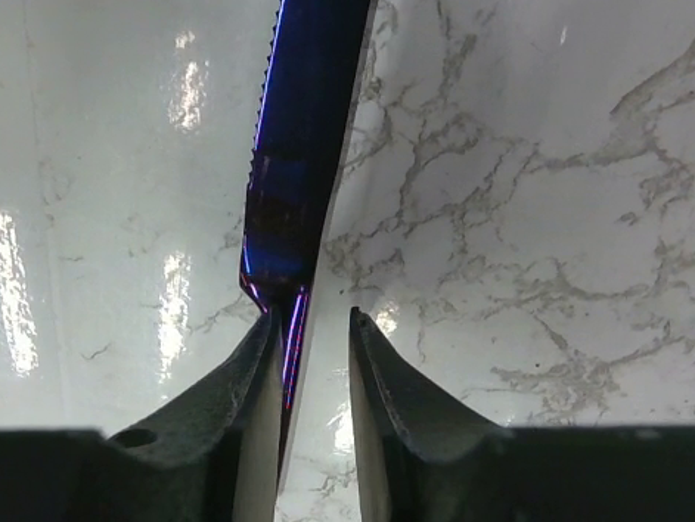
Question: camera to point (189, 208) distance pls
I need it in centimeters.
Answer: The depth is 14.2 centimeters.

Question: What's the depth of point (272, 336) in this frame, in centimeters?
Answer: Its depth is about 13.2 centimeters.

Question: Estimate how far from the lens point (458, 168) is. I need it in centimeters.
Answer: Somewhere near 12.9 centimeters.

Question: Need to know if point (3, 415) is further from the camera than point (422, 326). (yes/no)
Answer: yes

